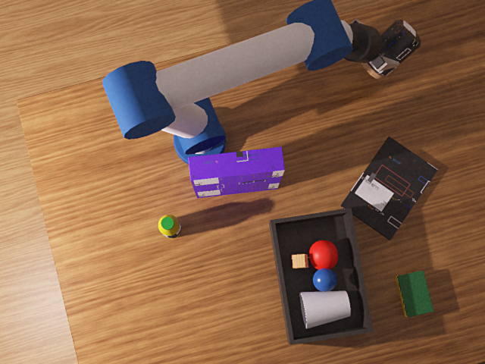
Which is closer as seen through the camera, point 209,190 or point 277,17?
point 209,190

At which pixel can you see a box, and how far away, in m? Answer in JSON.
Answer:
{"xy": [236, 172], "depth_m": 1.498}

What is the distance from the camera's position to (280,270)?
1659 millimetres

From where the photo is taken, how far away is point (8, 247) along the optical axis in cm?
250.9

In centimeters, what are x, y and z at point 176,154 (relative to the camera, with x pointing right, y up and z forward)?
(-17.1, 7.1, 177.9)

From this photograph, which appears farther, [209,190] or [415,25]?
[415,25]

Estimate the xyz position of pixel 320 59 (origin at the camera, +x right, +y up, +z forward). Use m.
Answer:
(0.155, 0.245, 1.378)

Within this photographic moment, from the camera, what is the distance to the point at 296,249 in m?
1.74

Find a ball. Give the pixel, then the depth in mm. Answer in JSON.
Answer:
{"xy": [324, 280], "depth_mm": 1638}

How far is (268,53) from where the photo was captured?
1328 millimetres

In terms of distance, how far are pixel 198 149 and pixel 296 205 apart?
0.32 meters

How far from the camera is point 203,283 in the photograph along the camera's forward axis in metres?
1.73

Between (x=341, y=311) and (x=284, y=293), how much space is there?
14.1cm

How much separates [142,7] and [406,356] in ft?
5.48

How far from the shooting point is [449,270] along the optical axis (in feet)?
5.70

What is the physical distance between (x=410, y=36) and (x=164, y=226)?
28.42 inches

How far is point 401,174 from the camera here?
1.76m

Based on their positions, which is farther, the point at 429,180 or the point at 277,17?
the point at 277,17

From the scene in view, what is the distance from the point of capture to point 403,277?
1706 mm
